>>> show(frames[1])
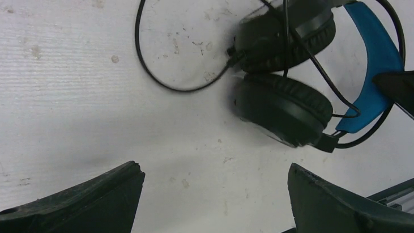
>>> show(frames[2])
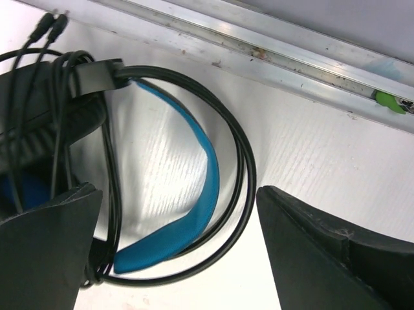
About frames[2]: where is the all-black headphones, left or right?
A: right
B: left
B
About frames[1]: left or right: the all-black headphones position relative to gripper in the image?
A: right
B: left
A
